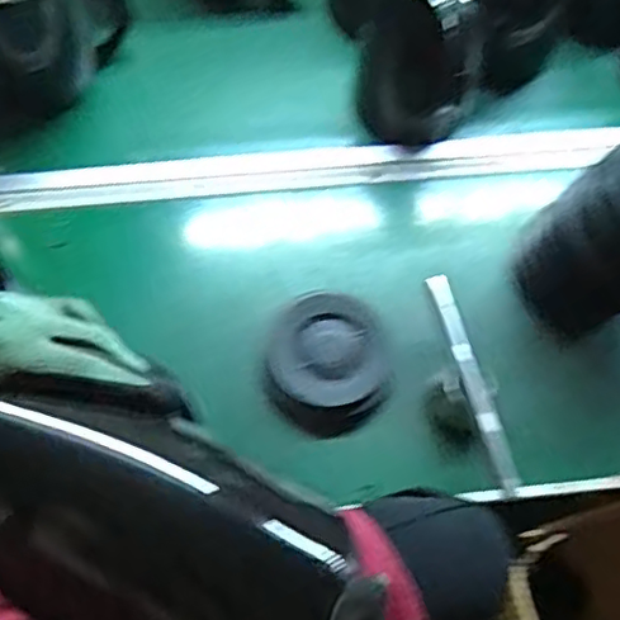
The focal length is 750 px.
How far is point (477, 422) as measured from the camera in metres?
0.628

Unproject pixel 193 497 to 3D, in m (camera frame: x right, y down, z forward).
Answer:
(-0.061, 0.098, 0.390)

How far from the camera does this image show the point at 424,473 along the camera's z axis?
2.198 feet

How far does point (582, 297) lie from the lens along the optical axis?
67.8 cm

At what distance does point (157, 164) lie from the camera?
774 mm

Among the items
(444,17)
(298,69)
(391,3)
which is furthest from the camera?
(298,69)

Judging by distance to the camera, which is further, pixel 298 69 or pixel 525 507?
pixel 298 69

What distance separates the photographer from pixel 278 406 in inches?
26.72

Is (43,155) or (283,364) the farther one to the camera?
(43,155)

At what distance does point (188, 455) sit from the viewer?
0.394 m

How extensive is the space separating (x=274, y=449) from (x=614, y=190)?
36.3 cm

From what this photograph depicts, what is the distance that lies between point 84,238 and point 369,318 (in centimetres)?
29.1

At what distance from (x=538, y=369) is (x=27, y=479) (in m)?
0.478

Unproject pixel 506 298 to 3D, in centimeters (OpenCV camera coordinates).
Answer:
(18.2, -1.0, 69.7)

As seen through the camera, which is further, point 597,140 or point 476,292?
point 597,140

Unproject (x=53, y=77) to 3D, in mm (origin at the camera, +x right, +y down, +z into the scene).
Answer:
(-264, -239, 776)

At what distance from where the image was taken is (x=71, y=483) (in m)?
0.375

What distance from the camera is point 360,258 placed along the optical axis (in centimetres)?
74.4

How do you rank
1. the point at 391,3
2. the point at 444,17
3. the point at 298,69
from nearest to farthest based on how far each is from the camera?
the point at 444,17 → the point at 391,3 → the point at 298,69

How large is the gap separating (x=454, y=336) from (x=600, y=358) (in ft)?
0.519

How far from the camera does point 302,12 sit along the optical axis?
82.5cm

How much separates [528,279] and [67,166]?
0.465 m

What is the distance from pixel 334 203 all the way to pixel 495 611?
1.335 feet
